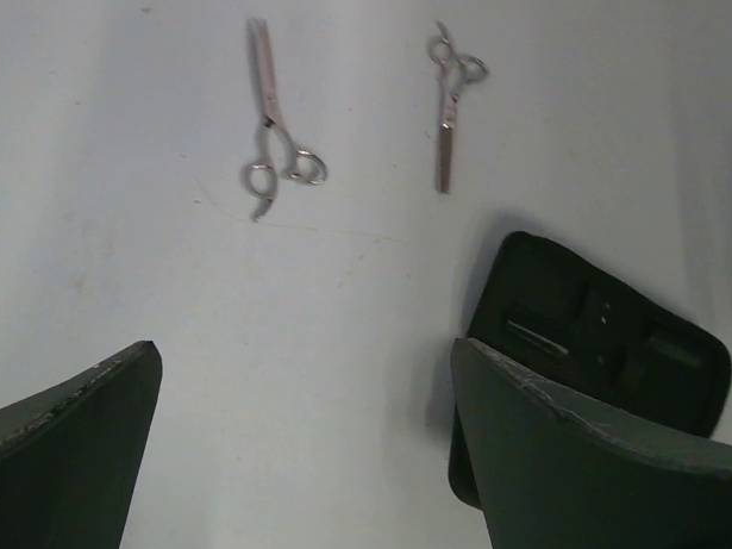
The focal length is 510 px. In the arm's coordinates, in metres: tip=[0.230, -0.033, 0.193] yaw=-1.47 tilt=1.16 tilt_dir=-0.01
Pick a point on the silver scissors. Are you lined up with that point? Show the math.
Silver scissors: pixel (311, 175)
Spot straight below the gripper: (234, 395)
Offset right in the picture: about 0.050 m
Offset up in the picture: about 0.160 m
Picture right, in the arm's axes = (cos(yaw), sin(yaw)) = (cos(-1.47), sin(-1.47)) = (0.101, -0.995)
Picture up, in the arm's axes = (-sin(yaw), cos(yaw)) = (0.995, 0.101)
Move = offset right * picture right + offset up * picture up = 0.050 * (0.101, -0.995) + 0.160 * (0.995, 0.101) = (0.164, -0.034) m
New position = tip + move = (0.230, -0.033) + (0.164, -0.034) = (0.394, -0.067) m
Length of the move = sqrt(0.164^2 + (-0.034)^2) = 0.167 m
Lined up (within 0.02 m)? 0.167 >= 0.02, so no
